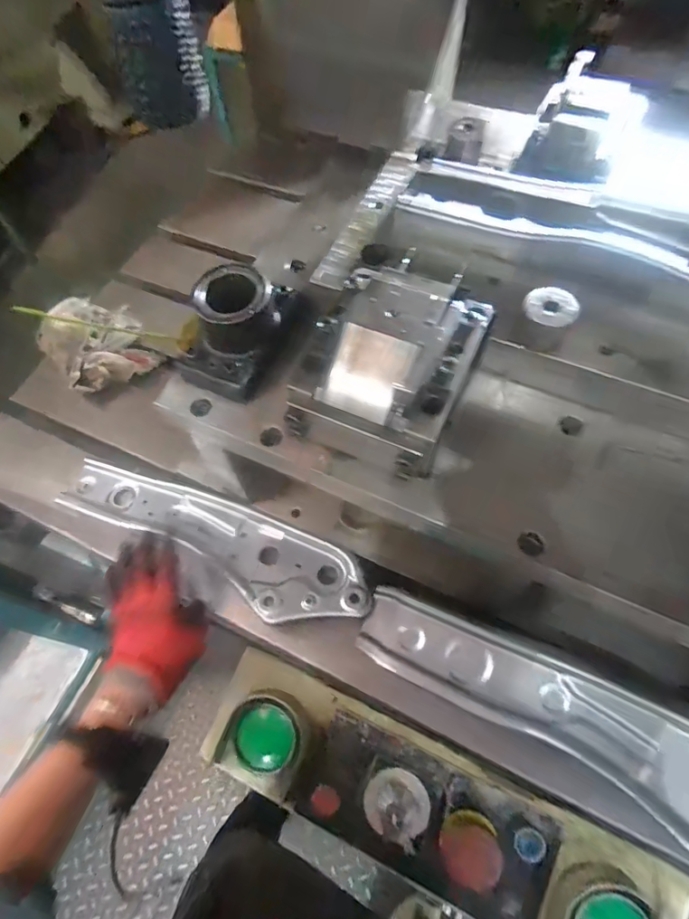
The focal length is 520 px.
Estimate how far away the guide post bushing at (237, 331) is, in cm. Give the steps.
Edges: (252, 266), (205, 388)
Physical size ≈ 12.4 cm
Size in the image = √((252 - 205)² + (388 - 266)²) = 131 px
Depth = focal length · physical size / size in the image = 520 · 12.4 / 131 = 49.2 cm
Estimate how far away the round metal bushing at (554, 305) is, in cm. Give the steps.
Edges: (522, 307), (580, 307)
Physical size ≈ 4.8 cm
Size in the image = 580 - 522 = 58 px
Depth = focal length · physical size / size in the image = 520 · 4.8 / 58 = 43.0 cm
